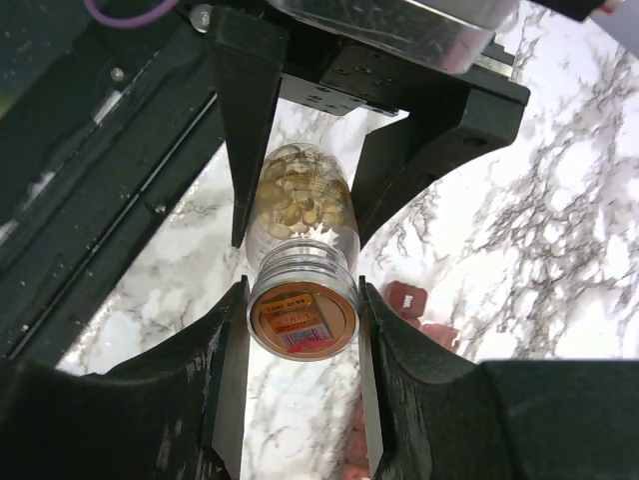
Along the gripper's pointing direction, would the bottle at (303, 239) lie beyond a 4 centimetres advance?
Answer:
no
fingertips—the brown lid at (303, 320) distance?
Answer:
The fingertips are 1.6 centimetres from the brown lid at (303, 320).
